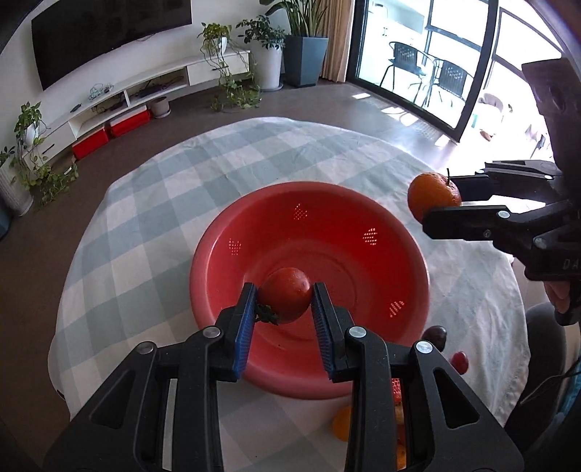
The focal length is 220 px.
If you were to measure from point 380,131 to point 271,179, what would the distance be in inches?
57.65

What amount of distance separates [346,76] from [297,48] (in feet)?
2.924

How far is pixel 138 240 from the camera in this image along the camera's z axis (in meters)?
0.257

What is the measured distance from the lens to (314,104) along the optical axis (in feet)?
5.302

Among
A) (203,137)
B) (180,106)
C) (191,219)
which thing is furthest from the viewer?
(180,106)

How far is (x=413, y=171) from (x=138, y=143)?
1662 mm

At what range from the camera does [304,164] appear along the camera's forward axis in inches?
13.92

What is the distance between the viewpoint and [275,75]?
1661 millimetres

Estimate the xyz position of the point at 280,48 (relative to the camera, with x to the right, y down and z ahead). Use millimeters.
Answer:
(-31, -1574, 1438)

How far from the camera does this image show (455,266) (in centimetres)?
24.4

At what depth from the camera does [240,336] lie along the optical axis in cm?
7.7

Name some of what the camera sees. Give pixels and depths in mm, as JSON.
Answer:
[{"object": "red colander bowl", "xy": [225, 232], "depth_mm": 204}, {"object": "small red tomato", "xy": [287, 296], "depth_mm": 106}]

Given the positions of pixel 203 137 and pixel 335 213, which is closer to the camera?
pixel 335 213

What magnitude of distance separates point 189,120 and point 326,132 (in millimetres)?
1438

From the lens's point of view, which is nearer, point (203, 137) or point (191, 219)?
point (191, 219)

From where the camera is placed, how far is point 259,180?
32.8 centimetres

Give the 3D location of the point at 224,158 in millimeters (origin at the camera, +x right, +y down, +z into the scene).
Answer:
(-101, -126, 359)

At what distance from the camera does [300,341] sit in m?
0.194
